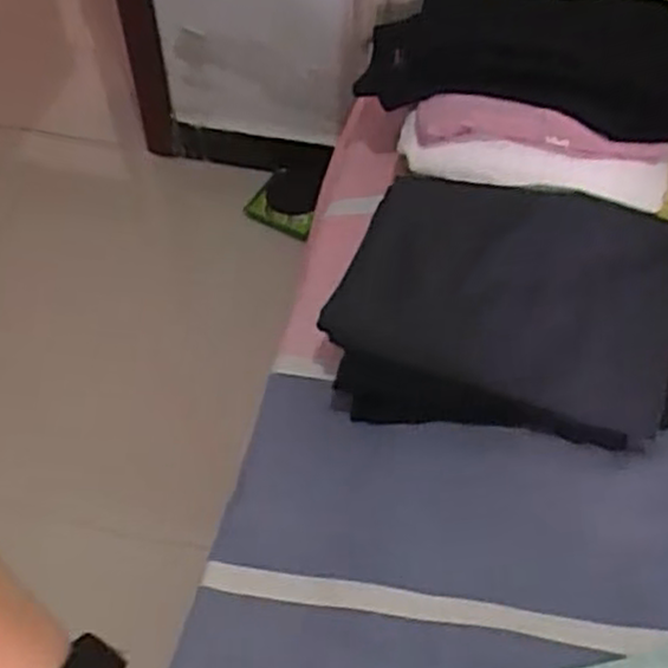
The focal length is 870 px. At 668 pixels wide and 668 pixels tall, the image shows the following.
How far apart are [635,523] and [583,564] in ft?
0.218

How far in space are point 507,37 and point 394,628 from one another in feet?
2.188

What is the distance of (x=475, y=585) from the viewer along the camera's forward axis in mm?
897

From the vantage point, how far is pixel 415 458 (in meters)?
0.934

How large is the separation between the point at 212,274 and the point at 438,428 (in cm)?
102.3

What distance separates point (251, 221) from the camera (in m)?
1.812

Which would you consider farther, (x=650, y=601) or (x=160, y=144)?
(x=160, y=144)

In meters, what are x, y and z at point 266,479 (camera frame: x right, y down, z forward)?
(-0.073, 0.158, 0.957)

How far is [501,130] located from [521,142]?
2.6cm

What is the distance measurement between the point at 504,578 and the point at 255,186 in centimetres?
112.1

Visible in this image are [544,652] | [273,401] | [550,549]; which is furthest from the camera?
[273,401]

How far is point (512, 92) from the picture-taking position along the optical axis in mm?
978

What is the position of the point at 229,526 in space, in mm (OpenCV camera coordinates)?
(-112, 207, 946)

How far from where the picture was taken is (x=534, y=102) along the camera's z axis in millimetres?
967

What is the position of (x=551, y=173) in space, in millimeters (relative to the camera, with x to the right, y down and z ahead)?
(240, -178, 960)

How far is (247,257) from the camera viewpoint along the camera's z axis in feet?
5.992

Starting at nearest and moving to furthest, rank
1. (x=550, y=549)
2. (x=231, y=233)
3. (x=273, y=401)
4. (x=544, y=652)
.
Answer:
(x=544, y=652)
(x=550, y=549)
(x=273, y=401)
(x=231, y=233)

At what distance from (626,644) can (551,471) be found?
0.619ft

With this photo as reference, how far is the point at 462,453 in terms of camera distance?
923mm

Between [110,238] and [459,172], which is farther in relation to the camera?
[110,238]

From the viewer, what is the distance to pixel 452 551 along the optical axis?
0.914m

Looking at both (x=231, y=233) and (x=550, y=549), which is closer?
(x=550, y=549)

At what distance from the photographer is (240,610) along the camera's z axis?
83.0 centimetres
